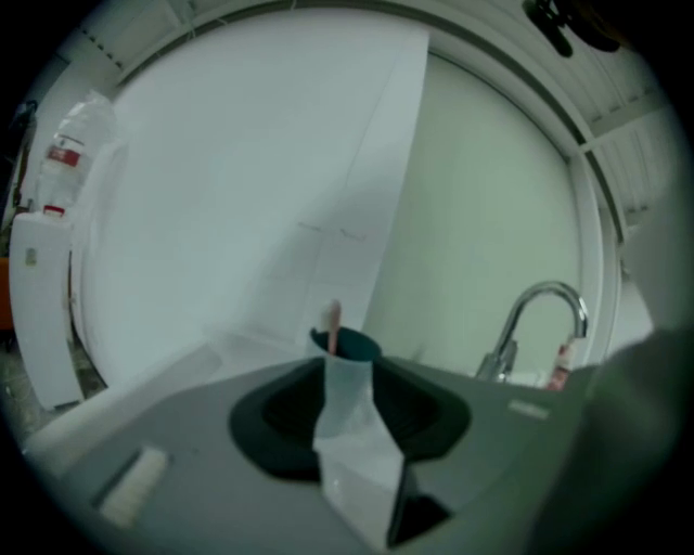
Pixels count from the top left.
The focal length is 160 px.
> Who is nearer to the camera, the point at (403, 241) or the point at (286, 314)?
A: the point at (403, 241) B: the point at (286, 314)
B: the point at (286, 314)
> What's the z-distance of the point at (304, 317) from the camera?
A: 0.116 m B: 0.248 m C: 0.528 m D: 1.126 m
B: 0.248 m
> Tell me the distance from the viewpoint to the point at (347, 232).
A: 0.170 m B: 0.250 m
B: 0.250 m
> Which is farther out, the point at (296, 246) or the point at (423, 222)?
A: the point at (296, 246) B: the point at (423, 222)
B: the point at (423, 222)
